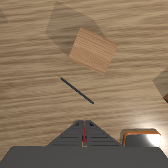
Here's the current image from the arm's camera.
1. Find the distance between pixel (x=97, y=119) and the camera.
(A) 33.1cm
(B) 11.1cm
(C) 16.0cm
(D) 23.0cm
D
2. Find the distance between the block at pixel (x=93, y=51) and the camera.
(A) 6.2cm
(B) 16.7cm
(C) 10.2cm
B
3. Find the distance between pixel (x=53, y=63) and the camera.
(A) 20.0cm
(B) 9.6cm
A
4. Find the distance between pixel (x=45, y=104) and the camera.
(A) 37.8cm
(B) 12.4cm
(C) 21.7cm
C
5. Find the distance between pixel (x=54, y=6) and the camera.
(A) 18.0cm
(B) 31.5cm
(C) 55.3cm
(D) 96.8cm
A
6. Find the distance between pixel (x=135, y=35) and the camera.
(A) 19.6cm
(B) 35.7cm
A
